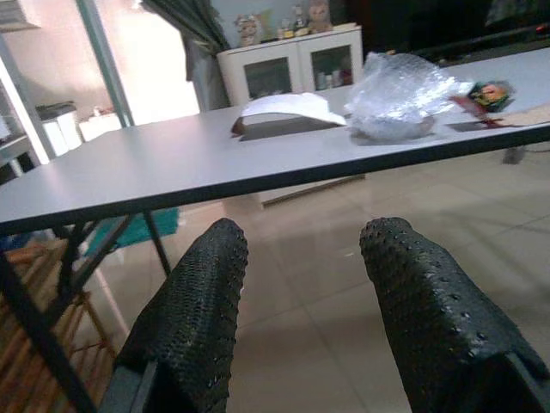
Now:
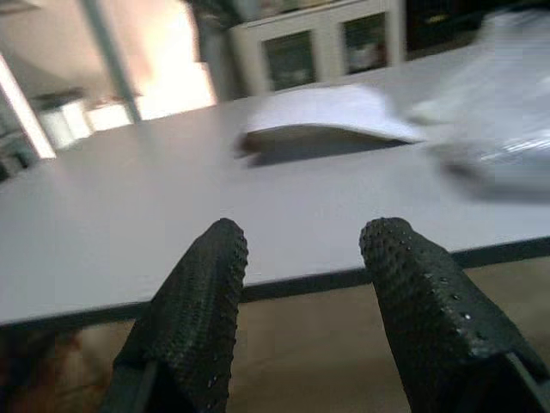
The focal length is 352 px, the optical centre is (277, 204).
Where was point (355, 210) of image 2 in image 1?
[303, 154]
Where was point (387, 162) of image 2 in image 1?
[326, 134]
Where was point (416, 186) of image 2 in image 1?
[339, 143]
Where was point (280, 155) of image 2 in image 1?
[260, 135]
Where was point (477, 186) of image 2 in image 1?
[370, 140]
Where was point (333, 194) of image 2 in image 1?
[292, 149]
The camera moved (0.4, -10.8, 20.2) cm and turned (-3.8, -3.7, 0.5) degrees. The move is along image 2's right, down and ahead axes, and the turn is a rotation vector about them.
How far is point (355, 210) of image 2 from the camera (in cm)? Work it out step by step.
Same point in image 1: (303, 154)
Lens distortion: small
With the camera's turn undone = (303, 154) rotated by (3.8, 3.7, -0.5) degrees = (326, 129)
Disparity in y = 129 - 210 = -81 px
Pixels from centre = 129 - 204 = -75 px
Depth = (focal length * move down - pixels from centre * move ahead) / disparity = (352 * (-10.8) - (-75) * 20.2) / (-81) = (-3801.6 - (-1515)) / (-81) = -2286.6 / (-81) = 28.2 cm
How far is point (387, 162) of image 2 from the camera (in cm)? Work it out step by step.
Same point in image 1: (326, 134)
Lens distortion: small
With the camera's turn undone = (326, 134) rotated by (3.8, 3.7, -0.5) degrees = (350, 108)
Disparity in y = 108 - 162 = -54 px
Pixels from centre = 108 - 204 = -96 px
Depth = (focal length * move down - pixels from centre * move ahead) / disparity = (352 * (-10.8) - (-96) * 20.2) / (-54) = (-3801.6 - (-1939.2)) / (-54) = -1862.4 / (-54) = 34.5 cm
